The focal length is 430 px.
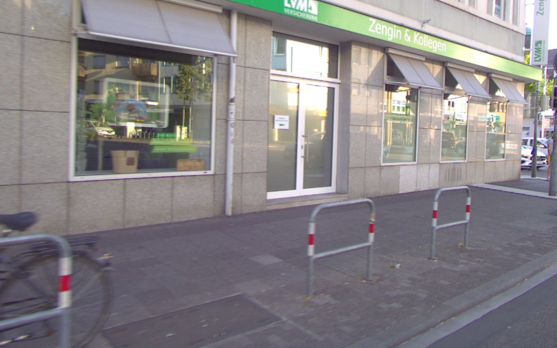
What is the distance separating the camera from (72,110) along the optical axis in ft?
18.0

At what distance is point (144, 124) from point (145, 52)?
3.12 m

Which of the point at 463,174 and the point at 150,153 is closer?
the point at 150,153

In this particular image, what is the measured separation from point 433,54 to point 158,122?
7210 millimetres

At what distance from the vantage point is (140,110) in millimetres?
6629

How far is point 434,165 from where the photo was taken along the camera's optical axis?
11001mm

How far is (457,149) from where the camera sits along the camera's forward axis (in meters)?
11.9

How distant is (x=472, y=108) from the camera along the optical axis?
12.0 metres

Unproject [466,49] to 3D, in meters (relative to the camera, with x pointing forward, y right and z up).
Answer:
(10.77, 4.86, 3.09)

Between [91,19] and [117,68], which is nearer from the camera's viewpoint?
[91,19]

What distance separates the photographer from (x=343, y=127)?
29.5 feet

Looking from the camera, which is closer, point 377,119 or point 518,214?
point 518,214

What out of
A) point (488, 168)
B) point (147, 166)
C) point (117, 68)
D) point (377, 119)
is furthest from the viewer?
point (488, 168)

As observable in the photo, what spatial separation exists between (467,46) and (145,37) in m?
8.60

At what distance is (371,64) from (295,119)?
88.5 inches

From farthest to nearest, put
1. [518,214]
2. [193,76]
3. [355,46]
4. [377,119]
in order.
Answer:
[377,119] > [355,46] > [518,214] > [193,76]

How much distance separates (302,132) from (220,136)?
2.10 m

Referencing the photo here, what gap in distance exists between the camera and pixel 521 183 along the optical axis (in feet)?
41.3

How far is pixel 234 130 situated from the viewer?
23.1 ft

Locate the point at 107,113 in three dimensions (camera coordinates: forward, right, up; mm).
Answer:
(5848, -2363, 806)

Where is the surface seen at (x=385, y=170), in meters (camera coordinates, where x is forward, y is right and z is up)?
(9.70, 2.44, 0.07)

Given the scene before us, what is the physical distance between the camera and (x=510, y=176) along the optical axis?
13975 mm

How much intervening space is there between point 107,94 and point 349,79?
4818 mm
